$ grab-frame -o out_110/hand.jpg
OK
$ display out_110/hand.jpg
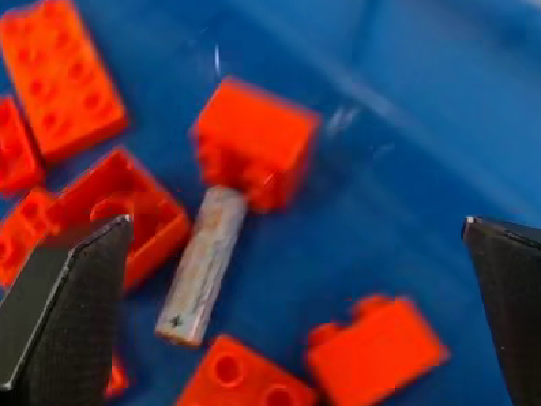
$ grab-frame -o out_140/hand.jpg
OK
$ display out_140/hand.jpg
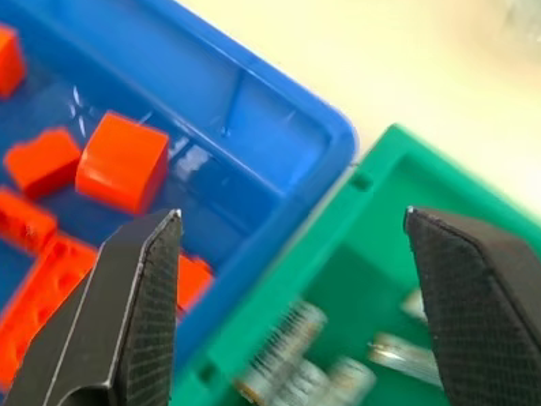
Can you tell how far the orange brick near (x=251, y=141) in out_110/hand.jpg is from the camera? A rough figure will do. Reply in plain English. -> Depth: 15 cm.
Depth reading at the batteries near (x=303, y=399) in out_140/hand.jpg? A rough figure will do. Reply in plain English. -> Maybe 21 cm.
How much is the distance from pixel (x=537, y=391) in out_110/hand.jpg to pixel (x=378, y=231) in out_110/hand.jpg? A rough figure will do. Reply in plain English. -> It comes to 9 cm.
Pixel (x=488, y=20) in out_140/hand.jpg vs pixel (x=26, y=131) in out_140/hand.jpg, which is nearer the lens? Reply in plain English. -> That would be pixel (x=26, y=131) in out_140/hand.jpg.
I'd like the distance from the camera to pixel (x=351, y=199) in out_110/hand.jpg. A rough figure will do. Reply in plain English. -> I'd estimate 17 cm.
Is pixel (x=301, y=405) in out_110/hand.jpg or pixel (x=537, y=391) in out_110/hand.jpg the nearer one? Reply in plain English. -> That's pixel (x=537, y=391) in out_110/hand.jpg.
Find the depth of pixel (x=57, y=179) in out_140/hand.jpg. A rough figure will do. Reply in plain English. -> 23 cm, roughly.
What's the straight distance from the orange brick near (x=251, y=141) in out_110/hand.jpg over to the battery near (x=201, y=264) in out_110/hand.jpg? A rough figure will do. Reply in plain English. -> Roughly 4 cm.
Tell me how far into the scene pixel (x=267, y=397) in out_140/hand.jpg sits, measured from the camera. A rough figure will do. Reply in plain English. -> I'd say 21 cm.
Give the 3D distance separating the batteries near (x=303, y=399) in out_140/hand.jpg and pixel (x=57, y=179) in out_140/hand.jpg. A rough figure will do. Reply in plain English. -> The distance is about 14 cm.
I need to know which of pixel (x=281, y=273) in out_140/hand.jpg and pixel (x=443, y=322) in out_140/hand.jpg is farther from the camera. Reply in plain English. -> Pixel (x=281, y=273) in out_140/hand.jpg is farther.
